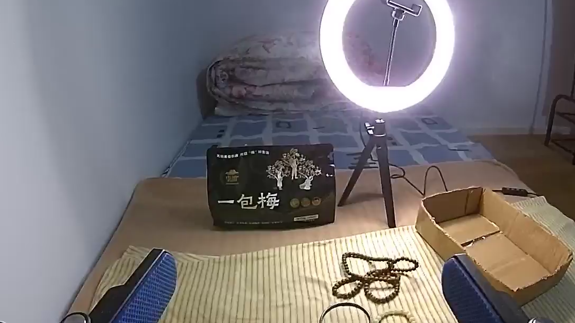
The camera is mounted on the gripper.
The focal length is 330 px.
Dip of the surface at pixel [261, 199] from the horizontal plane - 67°
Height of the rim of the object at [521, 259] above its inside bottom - 55 millimetres
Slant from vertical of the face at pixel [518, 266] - 86°
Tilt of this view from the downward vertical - 67°
